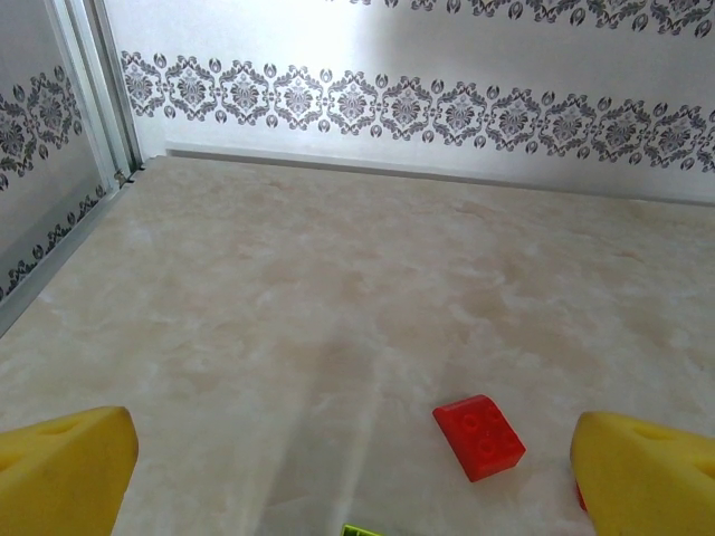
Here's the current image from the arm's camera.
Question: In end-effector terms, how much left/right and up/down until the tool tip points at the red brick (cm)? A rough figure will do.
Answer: Slide 7 centimetres to the right and 12 centimetres down.

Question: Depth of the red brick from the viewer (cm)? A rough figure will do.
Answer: Roughly 25 centimetres from the viewpoint.

